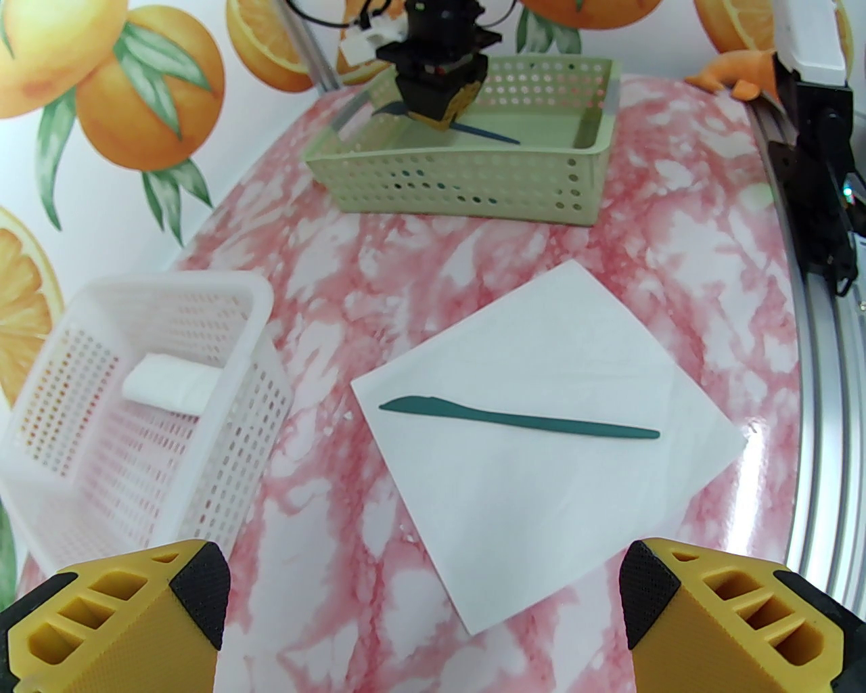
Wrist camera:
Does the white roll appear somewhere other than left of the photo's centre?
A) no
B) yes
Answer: A
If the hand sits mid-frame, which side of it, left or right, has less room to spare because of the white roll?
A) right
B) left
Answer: B
